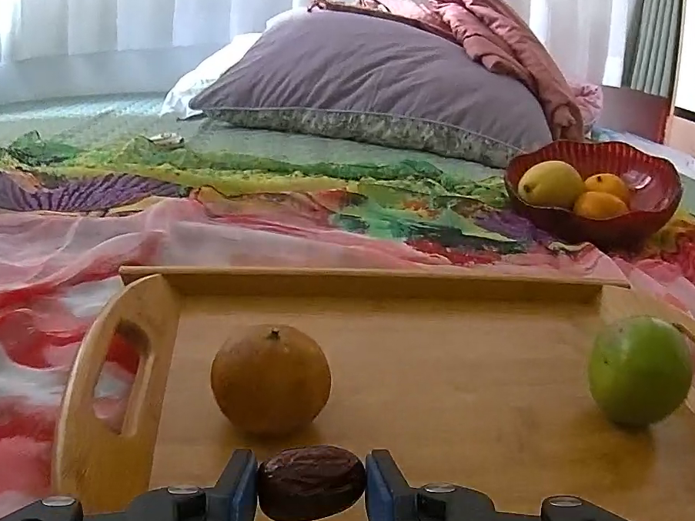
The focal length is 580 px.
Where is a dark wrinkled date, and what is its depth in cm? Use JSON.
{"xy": [311, 492], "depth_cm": 13.5}
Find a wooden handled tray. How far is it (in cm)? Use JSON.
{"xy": [472, 333], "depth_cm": 35.2}
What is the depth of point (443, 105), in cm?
91.5
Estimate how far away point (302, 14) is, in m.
1.08
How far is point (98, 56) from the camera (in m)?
1.51
